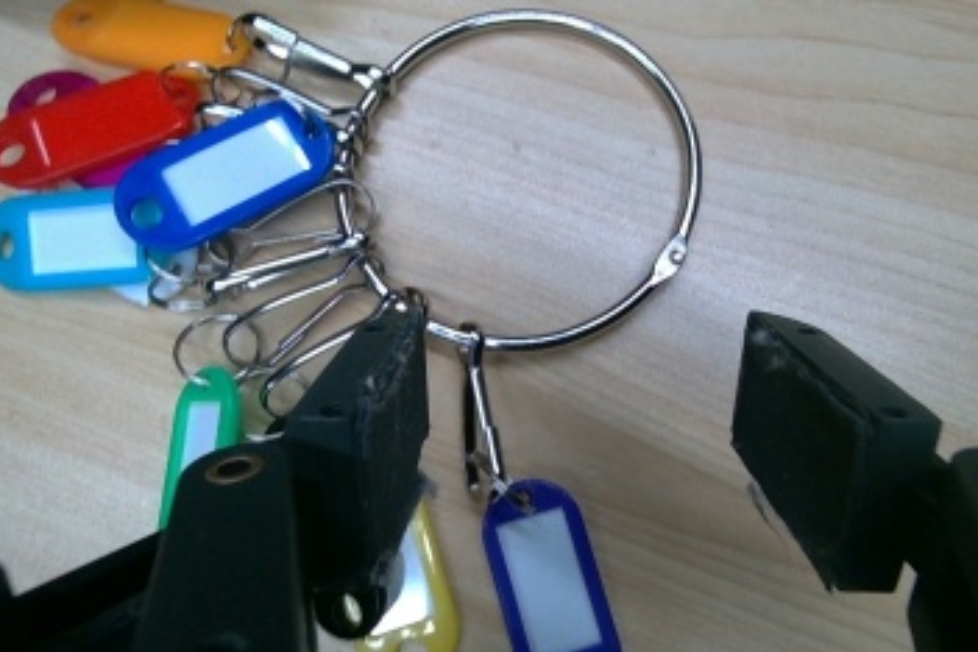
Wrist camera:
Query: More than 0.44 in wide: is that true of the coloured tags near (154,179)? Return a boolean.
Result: True
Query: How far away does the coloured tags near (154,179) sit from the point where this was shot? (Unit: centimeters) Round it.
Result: The camera is 13 cm from the coloured tags near (154,179).
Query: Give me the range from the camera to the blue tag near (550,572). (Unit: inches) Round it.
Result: About 5 in.
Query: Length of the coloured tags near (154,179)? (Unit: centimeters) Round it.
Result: Approximately 5 cm.
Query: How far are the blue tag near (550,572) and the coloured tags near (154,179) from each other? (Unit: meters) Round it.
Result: Estimated: 0.12 m.
